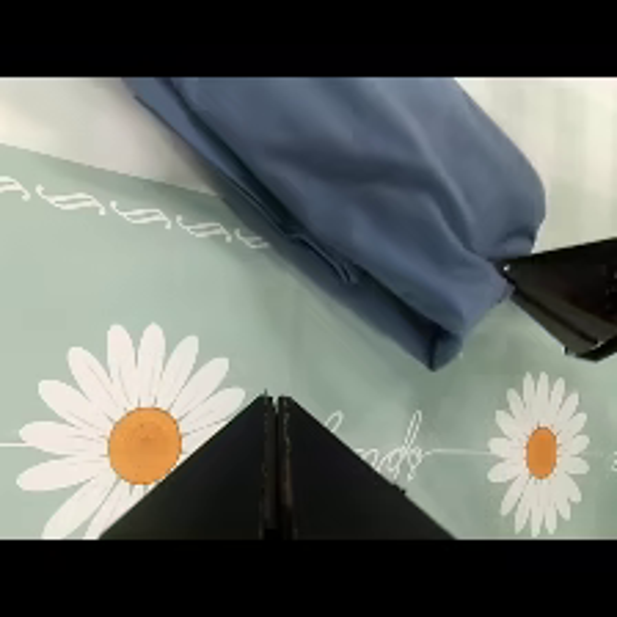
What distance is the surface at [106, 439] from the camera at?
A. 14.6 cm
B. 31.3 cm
B.
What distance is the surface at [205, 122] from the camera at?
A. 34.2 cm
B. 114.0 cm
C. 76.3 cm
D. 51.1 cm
A.
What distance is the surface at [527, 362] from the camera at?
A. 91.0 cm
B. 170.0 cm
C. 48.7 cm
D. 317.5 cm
C.
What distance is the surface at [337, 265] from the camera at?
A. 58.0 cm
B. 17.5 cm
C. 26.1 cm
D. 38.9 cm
D.
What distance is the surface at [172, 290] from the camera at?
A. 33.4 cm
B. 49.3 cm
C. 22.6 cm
A.
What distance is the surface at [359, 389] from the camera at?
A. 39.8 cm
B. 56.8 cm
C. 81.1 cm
A.
